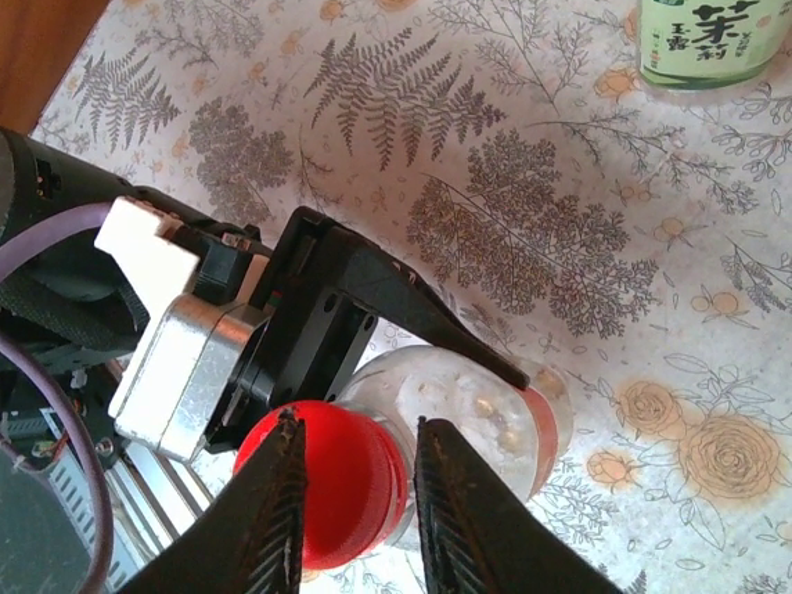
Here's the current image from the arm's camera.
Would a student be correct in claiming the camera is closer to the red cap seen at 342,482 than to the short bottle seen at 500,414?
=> Yes
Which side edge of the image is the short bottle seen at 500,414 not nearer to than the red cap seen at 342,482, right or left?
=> Left
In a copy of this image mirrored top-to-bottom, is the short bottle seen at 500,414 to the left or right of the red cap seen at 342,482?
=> Right
